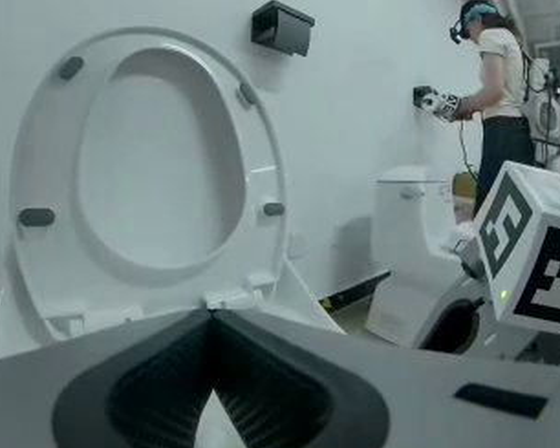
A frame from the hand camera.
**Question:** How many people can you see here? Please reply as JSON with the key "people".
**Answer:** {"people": 1}

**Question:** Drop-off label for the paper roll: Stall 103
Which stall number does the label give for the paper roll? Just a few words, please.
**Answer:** Stall 103

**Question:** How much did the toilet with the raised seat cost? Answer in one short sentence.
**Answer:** The photo can't tell me its price.

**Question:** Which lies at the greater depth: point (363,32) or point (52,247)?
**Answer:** Point (363,32)

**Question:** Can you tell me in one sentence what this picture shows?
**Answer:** A dark gripper is in front of a white toilet with its seat raised, while a person wearing a headset stands near another toilet in a white-walled room.

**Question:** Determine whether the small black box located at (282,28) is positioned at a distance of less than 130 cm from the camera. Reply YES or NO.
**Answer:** YES

